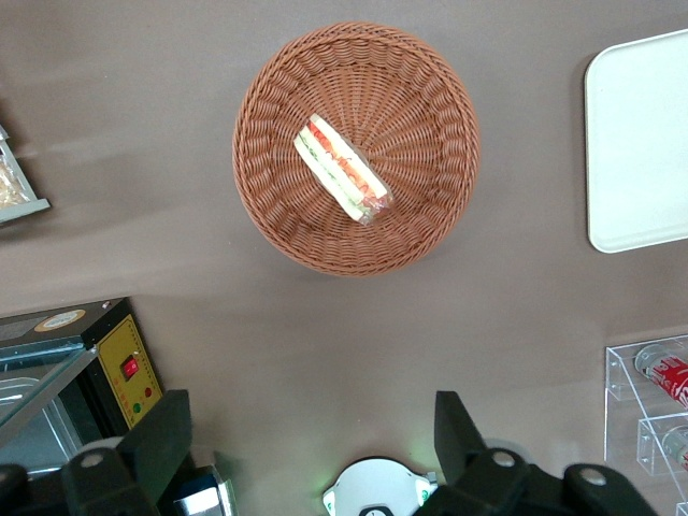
How far are the tips of the gripper jaws from the round reddish-brown basket @ (430,214)?
41.1 cm
Depth to the sandwich @ (341,170), please.
45.7 cm
I need to point straight at the sandwich @ (341,170). How much left/right, how much up/down?
Right by 0.8 cm, then up by 10.4 cm
